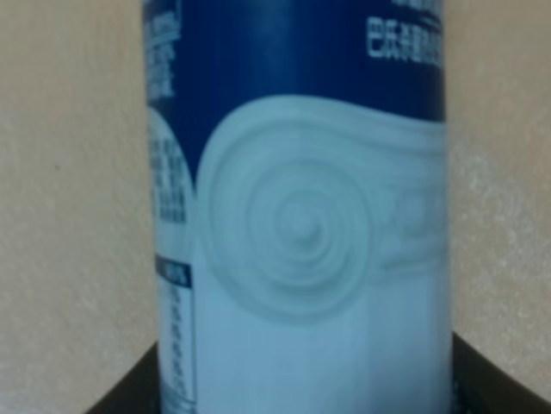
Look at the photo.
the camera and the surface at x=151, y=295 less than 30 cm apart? Yes
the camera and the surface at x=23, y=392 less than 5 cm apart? No
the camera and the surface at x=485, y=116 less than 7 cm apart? No
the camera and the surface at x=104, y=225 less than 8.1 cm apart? No
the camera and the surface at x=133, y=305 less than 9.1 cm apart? No
